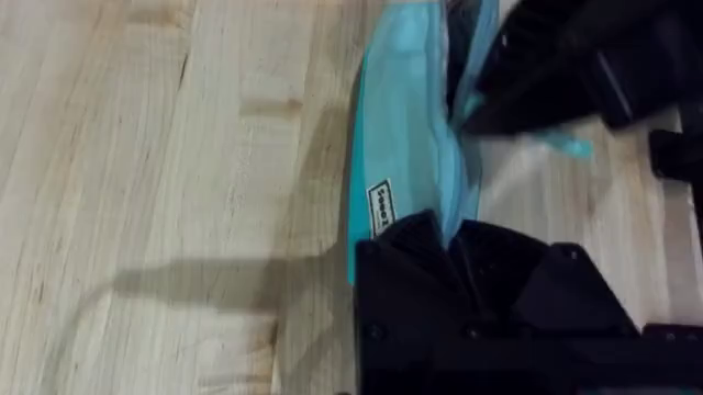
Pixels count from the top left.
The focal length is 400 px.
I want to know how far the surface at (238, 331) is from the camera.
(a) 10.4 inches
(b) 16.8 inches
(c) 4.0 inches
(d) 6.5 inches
a
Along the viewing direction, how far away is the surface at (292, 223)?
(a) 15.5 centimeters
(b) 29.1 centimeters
b
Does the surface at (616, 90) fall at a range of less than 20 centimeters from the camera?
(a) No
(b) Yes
b
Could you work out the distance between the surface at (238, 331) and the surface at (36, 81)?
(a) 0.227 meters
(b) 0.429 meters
a
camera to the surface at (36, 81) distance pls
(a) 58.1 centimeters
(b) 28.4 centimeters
b
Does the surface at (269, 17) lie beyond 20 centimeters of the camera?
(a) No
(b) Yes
b
